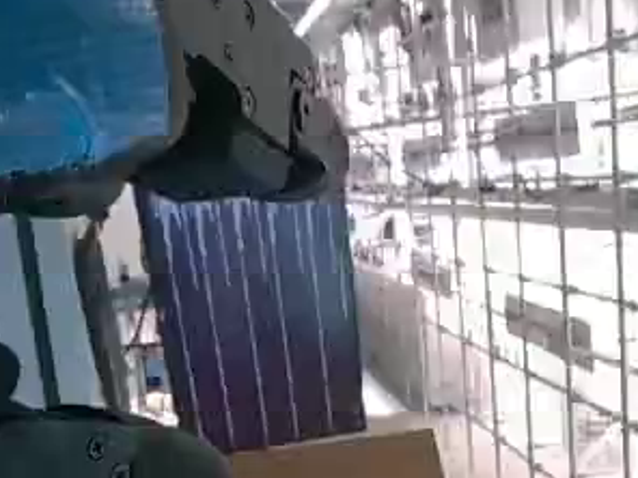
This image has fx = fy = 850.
What's the depth to the spot at (x=285, y=220)?
Answer:
1.43 meters
Where along the depth axis is the spot at (x=335, y=328), counting from the camera?
Answer:
1.44 meters
Estimate depth: the spot at (x=285, y=229).
Answer:
1.43 meters
Estimate how far from the lens the spot at (x=236, y=336) is.
Answer:
1.44 meters
If I drew a straight line from the spot at (x=285, y=220) to the spot at (x=236, y=328), how long would it be?
Answer:
0.20 meters
Depth estimate for the spot at (x=236, y=328), please.
Answer:
1.44 meters
